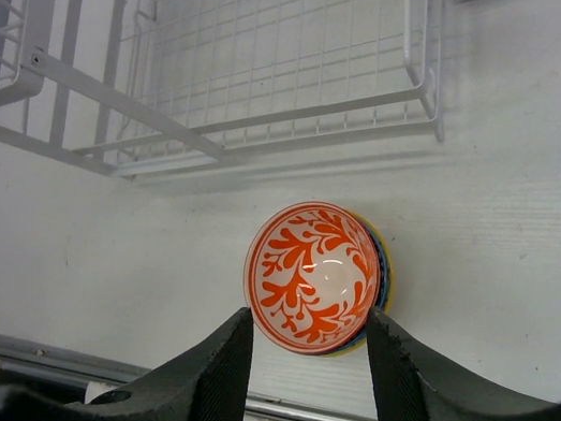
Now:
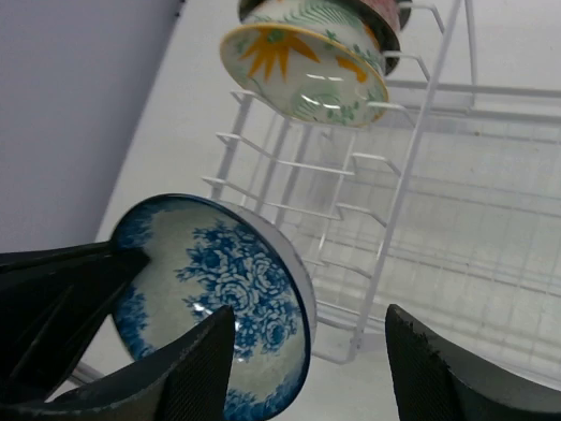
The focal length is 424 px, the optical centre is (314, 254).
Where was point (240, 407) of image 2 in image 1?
moved
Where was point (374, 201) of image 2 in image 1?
[201, 58]
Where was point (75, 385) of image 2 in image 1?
out of view
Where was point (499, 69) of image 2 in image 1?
out of view
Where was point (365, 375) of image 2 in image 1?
[220, 229]
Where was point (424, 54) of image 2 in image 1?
out of view
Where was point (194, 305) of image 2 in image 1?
out of view
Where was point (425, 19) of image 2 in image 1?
out of view
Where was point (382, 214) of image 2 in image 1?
[210, 67]
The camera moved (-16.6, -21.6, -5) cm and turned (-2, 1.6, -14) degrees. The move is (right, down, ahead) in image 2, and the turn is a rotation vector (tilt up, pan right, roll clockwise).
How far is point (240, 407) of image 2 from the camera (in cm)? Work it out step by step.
Match in image 1: it moved, so can't triangulate
Depth ≈ 20.3 cm
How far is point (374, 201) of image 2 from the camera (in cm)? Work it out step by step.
Match in image 1: (201, 58)
Lens distortion: small
Without the rotation = (201, 58) rotated by (2, -1.6, 14) degrees = (240, 15)
Parallax in y = 15 − 201 = -186 px
Pixels from centre = 15 − 254 = -239 px
Depth = (focal length × move down − pixels from centre × move ahead) ÷ parallax = (424 × (-21.6) − (-239) × (-5)) ÷ (-186) = (-9158.4 − 1195) ÷ (-186) = -10353.4 ÷ (-186) = 55.7 cm
